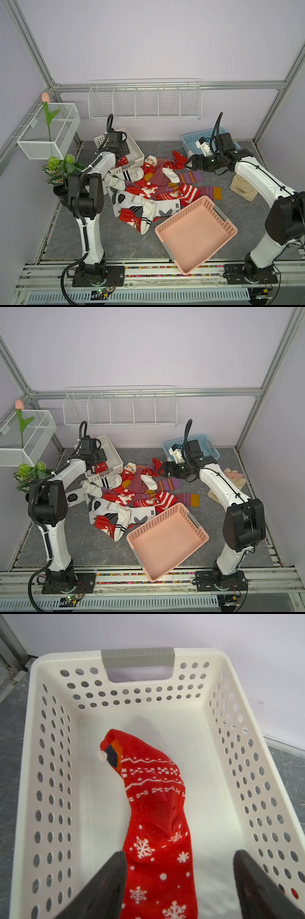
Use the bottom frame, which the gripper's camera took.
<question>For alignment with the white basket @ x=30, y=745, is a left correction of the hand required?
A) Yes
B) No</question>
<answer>A</answer>
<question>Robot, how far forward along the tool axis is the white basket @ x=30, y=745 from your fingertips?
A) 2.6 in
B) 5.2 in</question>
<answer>A</answer>
